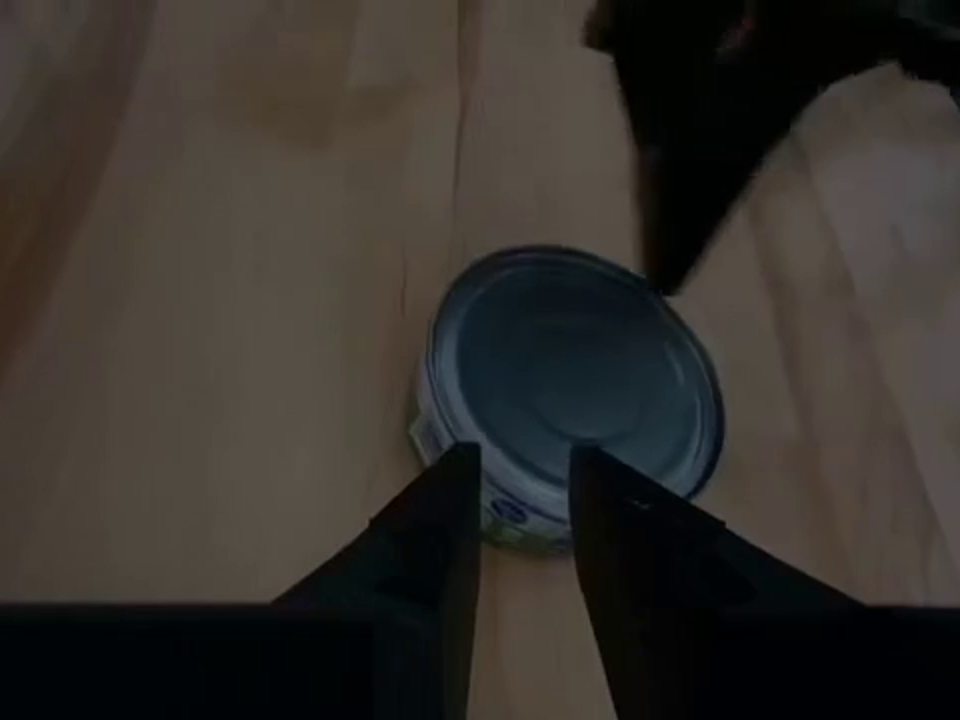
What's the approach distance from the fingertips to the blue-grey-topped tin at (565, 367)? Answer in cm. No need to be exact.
7 centimeters

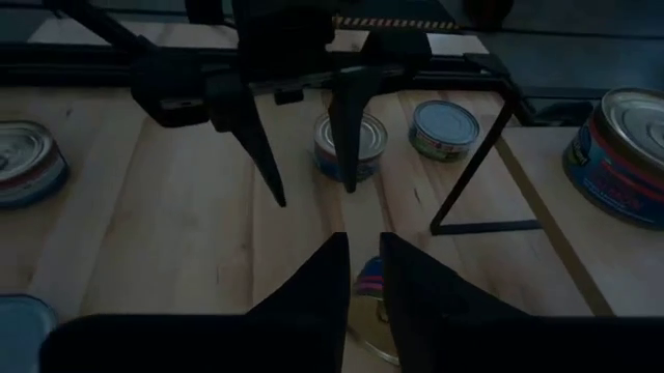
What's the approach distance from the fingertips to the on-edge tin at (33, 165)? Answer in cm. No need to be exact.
20 centimeters

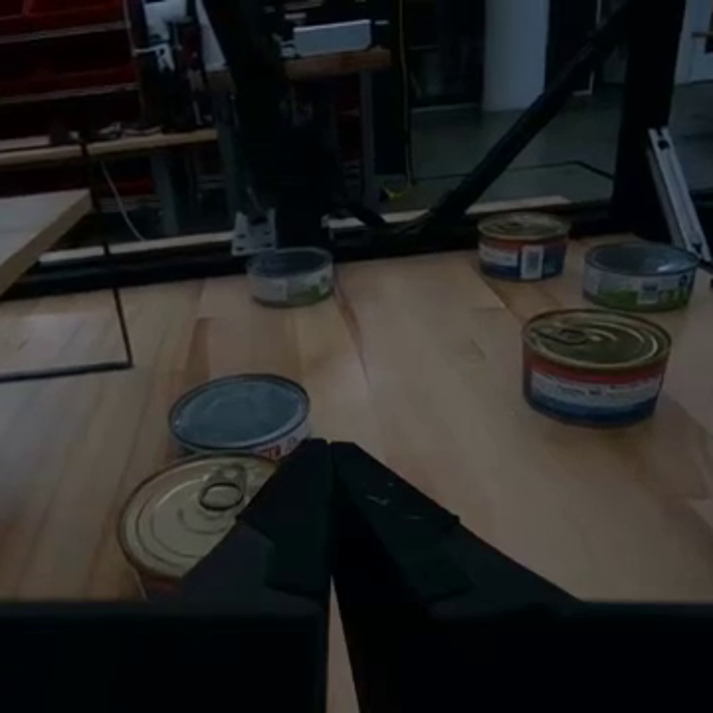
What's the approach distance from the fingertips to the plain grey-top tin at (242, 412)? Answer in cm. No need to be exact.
25 centimeters

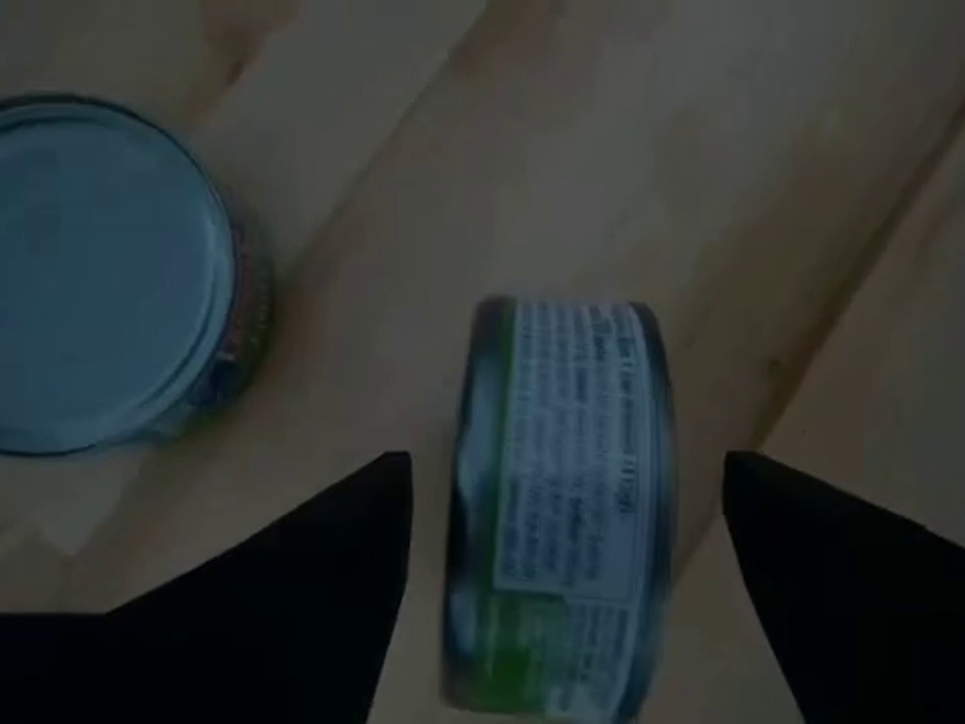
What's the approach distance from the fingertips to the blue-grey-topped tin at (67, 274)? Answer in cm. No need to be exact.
5 centimeters

